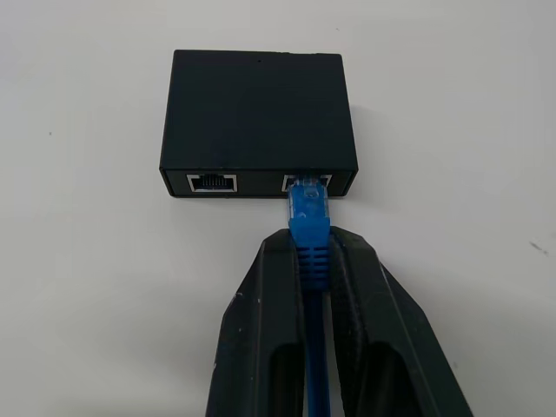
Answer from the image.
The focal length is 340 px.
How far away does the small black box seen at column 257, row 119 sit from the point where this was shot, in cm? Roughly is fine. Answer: The small black box seen at column 257, row 119 sits about 10 centimetres away.
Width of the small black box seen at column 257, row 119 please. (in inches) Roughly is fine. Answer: About 2 inches, judging by the image.
